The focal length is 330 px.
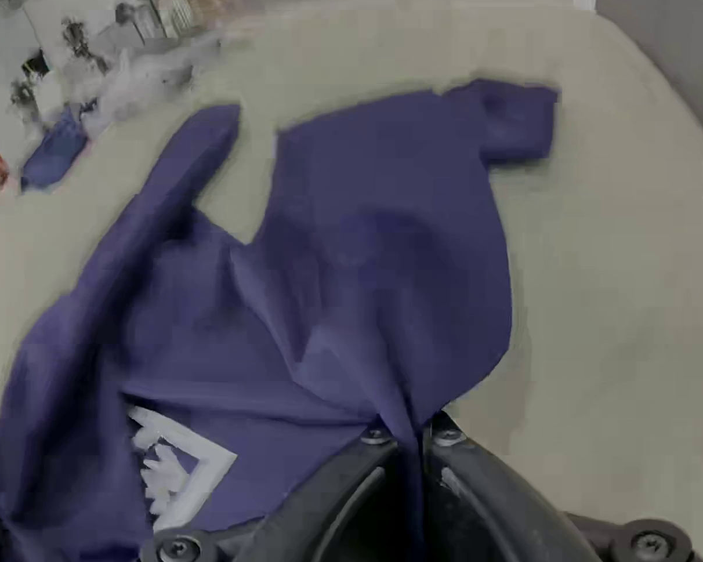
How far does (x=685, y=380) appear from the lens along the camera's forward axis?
0.399 ft

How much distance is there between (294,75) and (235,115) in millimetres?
110

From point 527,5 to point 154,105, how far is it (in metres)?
0.725

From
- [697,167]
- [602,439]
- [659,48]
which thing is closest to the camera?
[602,439]

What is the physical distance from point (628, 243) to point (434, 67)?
0.292 metres

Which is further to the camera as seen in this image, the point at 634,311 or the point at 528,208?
the point at 528,208

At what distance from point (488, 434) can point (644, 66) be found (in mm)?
554

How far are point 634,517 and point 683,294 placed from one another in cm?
15.1

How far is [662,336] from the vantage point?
139mm

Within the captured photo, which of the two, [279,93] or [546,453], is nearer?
[546,453]

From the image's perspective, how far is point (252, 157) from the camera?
30.3 centimetres

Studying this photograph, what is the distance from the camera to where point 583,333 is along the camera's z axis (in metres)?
0.158

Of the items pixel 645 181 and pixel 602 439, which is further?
pixel 645 181

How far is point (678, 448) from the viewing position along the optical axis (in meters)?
0.106

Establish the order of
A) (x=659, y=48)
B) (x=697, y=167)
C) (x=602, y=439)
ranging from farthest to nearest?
(x=659, y=48), (x=697, y=167), (x=602, y=439)

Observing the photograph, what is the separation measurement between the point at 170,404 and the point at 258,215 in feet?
0.513

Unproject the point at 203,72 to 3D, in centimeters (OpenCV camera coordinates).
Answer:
(-28.6, -36.7, 48.9)

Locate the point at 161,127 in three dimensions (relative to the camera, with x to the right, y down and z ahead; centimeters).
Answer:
(-29.0, -21.7, 40.9)

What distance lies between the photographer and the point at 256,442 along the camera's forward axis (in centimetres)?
14.9

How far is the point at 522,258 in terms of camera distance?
0.624 ft

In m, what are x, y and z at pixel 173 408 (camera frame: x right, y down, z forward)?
(-0.106, 0.073, 0.169)

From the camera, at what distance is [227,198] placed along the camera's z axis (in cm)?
28.2

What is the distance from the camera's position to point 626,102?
245 millimetres
